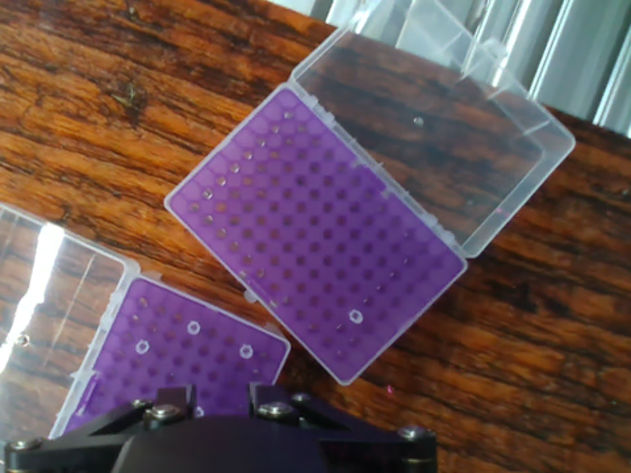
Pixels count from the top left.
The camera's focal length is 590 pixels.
From the image, the width of the lighter purple holder at [300, 217] is estimated at 8.2 centimetres.
The range from the camera to the lighter purple holder at [300, 217] is 27.7 centimetres.
The physical length of the lighter purple holder at [300, 217] comes to roughly 12.2 centimetres.
